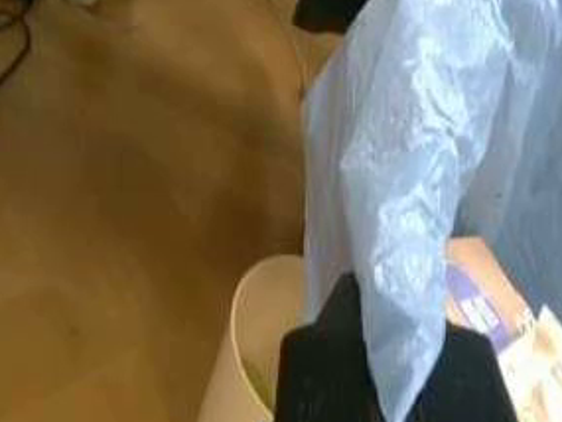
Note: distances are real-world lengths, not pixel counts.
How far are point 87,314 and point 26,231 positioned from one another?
0.14 m

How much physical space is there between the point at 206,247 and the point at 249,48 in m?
0.49

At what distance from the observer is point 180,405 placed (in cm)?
97.5

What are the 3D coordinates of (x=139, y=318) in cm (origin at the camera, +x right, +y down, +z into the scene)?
(-22.5, 13.1, 102.8)

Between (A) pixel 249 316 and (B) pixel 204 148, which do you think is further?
(B) pixel 204 148

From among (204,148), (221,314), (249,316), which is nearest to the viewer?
(249,316)

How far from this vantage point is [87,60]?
128.0 cm

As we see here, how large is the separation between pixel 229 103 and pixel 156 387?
56.6 centimetres

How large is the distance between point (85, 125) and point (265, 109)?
402 millimetres

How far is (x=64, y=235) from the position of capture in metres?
1.05

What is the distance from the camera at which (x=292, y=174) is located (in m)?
1.36

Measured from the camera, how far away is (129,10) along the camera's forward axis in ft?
4.62

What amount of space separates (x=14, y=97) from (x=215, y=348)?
0.48 meters

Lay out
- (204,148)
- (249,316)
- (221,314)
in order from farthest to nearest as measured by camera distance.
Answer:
(204,148), (221,314), (249,316)

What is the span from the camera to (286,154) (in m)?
1.39

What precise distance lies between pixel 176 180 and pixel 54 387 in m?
0.40

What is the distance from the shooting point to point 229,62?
4.793 feet

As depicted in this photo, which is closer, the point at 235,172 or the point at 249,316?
the point at 249,316

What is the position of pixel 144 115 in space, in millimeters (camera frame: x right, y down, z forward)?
(-257, -133, 1267)

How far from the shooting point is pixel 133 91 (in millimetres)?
1289

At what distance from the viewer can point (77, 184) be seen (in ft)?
3.66

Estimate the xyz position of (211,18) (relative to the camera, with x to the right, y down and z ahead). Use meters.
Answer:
(-0.153, -0.324, 1.521)

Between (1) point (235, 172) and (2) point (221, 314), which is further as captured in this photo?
(1) point (235, 172)
